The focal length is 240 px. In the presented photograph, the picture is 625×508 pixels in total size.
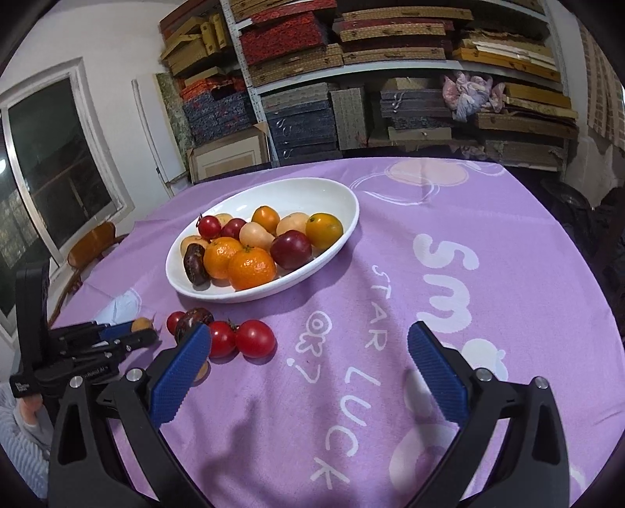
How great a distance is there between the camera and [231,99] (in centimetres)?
123.5

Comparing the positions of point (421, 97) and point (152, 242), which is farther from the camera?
point (421, 97)

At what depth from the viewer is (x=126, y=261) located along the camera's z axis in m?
0.398

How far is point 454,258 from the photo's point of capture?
8.32 inches

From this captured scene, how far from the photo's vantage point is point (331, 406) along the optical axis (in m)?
0.136

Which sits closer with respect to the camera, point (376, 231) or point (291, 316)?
point (291, 316)

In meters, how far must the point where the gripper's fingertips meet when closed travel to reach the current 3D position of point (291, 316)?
0.084

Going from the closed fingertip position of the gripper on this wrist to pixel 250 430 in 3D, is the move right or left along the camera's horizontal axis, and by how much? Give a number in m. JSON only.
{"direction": "left", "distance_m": 0.042}

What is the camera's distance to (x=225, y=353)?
17.7 cm

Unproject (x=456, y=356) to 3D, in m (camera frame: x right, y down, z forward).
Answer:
(0.057, 0.038, 0.074)

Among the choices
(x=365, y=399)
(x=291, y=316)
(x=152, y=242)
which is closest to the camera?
(x=365, y=399)

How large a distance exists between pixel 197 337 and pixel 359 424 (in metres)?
0.109

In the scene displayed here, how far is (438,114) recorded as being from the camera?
929mm

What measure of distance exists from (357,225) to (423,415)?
221 mm

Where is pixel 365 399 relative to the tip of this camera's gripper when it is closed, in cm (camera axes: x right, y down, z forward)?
(3.5, 5.6, 0.4)

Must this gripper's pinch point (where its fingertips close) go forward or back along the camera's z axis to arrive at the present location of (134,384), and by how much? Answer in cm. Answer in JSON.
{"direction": "back", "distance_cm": 7.3}

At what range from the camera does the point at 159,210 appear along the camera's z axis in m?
0.614

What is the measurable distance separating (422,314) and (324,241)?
115 mm

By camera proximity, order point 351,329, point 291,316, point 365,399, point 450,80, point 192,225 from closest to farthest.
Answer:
1. point 365,399
2. point 351,329
3. point 291,316
4. point 192,225
5. point 450,80

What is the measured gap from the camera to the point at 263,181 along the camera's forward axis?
52.9 centimetres

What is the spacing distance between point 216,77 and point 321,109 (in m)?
0.885

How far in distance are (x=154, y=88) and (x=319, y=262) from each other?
1.764m

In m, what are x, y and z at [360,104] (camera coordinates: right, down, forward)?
(0.276, -0.810, 1.070)

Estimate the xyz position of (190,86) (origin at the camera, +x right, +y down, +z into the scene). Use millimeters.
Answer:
(-841, -1210, 1226)

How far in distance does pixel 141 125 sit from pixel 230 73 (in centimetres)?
83.5

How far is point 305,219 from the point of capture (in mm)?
262

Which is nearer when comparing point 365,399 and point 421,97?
point 365,399
